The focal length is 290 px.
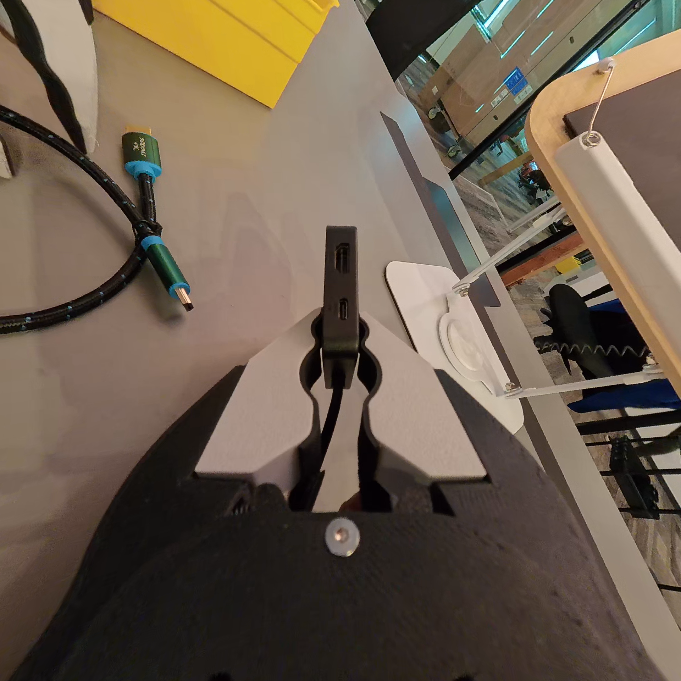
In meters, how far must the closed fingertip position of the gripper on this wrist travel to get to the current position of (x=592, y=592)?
0.127

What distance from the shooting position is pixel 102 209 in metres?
0.162

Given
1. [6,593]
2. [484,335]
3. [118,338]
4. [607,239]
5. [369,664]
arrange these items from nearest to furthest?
[369,664], [6,593], [118,338], [607,239], [484,335]

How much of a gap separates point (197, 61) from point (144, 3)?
0.147 ft

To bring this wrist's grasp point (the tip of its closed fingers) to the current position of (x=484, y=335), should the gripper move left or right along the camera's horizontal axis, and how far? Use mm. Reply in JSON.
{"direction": "right", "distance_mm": 195}

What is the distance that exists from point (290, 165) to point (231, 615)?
0.326 metres

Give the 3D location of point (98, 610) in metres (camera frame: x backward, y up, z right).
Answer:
(-0.044, -0.042, -0.037)

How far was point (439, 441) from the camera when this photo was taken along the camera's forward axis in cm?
7.1

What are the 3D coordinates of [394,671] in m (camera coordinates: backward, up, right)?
(-0.037, -0.043, 0.007)

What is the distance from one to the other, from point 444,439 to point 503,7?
655.7 centimetres

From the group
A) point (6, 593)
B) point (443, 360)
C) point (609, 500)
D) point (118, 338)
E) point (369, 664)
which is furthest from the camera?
point (609, 500)

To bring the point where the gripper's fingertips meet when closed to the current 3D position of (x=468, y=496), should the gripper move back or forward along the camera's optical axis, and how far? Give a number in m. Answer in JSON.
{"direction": "back", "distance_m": 0.093}

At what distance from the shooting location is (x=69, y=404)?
4.83 inches

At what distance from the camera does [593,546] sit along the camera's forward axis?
1.137ft

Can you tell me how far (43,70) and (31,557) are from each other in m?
0.198

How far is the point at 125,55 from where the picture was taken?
214 millimetres

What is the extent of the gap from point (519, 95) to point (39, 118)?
4.112 meters

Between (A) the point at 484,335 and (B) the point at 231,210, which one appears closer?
(B) the point at 231,210

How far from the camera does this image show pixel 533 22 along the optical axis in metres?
2.605

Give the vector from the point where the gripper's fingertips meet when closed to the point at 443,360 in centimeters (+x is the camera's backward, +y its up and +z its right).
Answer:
(-15.2, -3.6, 10.9)

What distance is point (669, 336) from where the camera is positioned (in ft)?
0.603

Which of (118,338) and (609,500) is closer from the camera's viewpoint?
(118,338)

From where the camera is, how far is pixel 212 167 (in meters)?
0.223

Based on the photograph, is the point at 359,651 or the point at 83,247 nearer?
the point at 359,651

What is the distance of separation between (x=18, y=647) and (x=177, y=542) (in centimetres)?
11.0

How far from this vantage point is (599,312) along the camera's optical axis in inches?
66.39

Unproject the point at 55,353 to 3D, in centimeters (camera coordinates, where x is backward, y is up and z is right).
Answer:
(-12.6, -0.6, -12.6)
